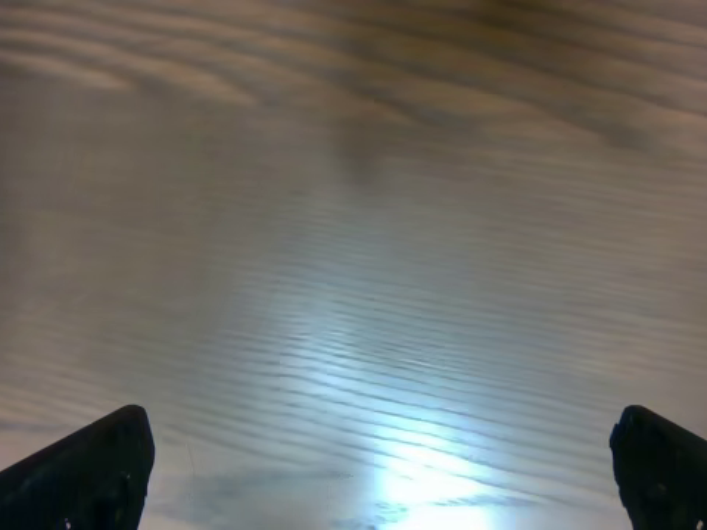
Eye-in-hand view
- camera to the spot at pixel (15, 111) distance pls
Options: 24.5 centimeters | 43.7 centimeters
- 24.5 centimeters
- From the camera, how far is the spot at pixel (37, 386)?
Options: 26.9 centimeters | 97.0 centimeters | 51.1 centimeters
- 26.9 centimeters
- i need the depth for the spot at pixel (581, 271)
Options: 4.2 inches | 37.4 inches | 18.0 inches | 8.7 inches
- 8.7 inches
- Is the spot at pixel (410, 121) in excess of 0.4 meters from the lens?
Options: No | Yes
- No
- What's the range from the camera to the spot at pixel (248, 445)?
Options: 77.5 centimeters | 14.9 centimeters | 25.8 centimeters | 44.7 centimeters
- 25.8 centimeters
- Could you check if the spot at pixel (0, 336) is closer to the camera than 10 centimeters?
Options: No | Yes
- No
